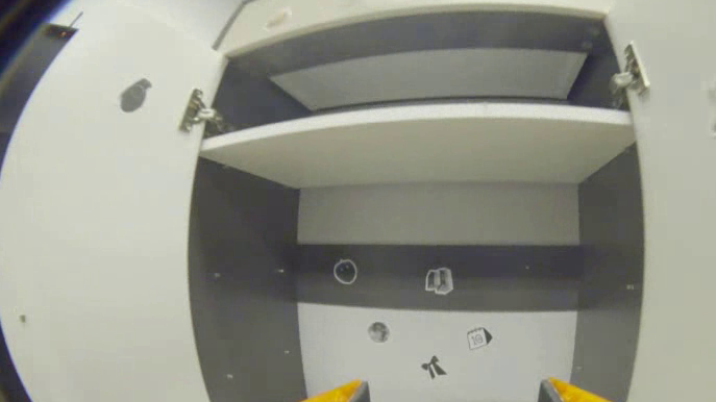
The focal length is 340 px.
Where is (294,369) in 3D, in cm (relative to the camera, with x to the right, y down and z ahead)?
(-13.4, 32.7, 52.4)

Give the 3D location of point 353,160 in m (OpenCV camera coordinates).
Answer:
(-0.007, -0.060, 0.443)

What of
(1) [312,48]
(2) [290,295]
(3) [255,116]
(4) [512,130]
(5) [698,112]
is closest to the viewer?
(5) [698,112]

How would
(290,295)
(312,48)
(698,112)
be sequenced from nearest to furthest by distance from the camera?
(698,112)
(312,48)
(290,295)

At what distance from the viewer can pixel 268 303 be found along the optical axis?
1.621ft

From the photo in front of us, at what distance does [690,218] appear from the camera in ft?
0.456

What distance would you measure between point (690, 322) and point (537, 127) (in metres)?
0.237

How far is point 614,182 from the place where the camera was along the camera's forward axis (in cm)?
30.4

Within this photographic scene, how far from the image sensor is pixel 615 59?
0.252 metres

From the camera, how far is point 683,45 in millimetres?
124

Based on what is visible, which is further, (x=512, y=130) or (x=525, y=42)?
(x=525, y=42)

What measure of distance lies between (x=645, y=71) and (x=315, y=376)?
694mm

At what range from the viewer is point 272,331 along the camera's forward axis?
490 millimetres

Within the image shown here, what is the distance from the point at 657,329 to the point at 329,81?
0.560m

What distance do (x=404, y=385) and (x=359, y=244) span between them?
284 millimetres

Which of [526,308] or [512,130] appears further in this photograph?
[526,308]

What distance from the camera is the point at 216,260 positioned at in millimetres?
403

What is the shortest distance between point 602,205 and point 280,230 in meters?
0.485

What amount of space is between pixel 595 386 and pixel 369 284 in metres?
0.387

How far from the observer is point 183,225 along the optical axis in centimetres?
35.3

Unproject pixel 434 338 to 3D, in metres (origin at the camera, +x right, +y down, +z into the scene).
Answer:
(0.112, 0.246, 0.474)

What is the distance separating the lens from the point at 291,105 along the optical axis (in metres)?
0.569

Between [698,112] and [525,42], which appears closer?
[698,112]
